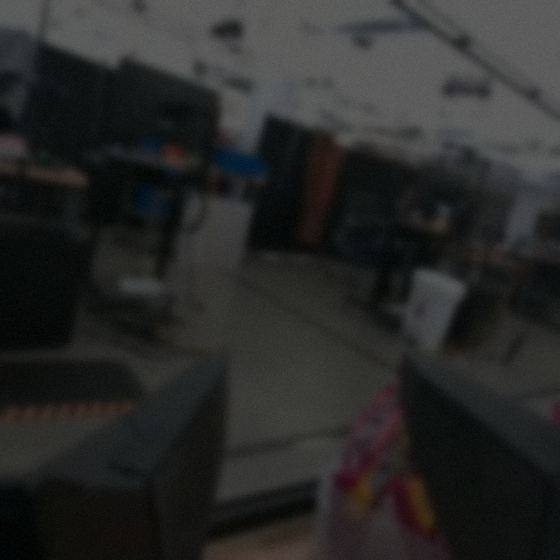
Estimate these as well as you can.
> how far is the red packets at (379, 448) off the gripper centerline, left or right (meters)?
The horizontal offset in the image from the tool tip to the red packets at (379, 448) is 0.067 m right.
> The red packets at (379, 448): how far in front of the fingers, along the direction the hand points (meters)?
Counting only the direction the gripper points, the red packets at (379, 448) is ahead of the jaw tips by 0.203 m.
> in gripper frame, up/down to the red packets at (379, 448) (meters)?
The gripper's vertical error to the red packets at (379, 448), expressed in its own frame, is 0.178 m down.
